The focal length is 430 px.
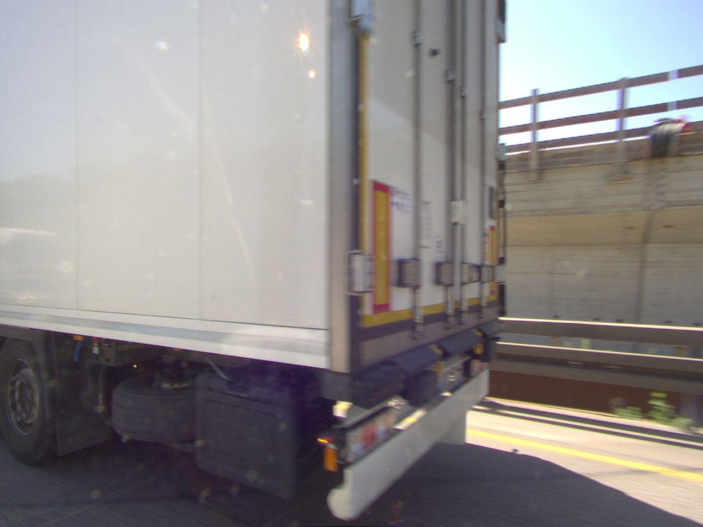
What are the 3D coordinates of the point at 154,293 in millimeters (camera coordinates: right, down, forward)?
(-1084, 157, 2350)

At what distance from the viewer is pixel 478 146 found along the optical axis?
7.84ft

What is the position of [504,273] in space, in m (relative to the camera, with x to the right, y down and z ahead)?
(0.96, 0.06, 2.72)

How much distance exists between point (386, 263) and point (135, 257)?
1.65 metres

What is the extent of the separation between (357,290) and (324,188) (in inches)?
16.1

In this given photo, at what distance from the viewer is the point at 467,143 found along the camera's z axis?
2.10 m

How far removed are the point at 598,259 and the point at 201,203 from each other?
8846 mm

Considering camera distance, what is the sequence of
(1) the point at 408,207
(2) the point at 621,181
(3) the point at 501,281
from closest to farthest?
(1) the point at 408,207 < (3) the point at 501,281 < (2) the point at 621,181

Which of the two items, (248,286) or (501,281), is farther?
(501,281)

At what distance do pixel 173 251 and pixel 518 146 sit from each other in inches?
101

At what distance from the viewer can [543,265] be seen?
934cm

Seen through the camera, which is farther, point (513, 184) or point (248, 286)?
point (513, 184)

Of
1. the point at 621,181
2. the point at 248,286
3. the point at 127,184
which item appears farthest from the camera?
the point at 621,181

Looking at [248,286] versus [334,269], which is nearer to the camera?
[334,269]

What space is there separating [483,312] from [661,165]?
7061 mm

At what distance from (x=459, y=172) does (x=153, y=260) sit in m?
1.69

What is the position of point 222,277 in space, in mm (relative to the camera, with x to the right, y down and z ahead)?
(-631, 67, 2104)

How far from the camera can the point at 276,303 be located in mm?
1898

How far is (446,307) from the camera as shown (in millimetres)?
1897

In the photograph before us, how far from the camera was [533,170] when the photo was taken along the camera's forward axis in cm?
372

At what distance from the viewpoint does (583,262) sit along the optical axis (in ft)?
29.5

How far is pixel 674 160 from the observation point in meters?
7.38

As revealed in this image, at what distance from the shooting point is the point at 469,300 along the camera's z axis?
2.17m
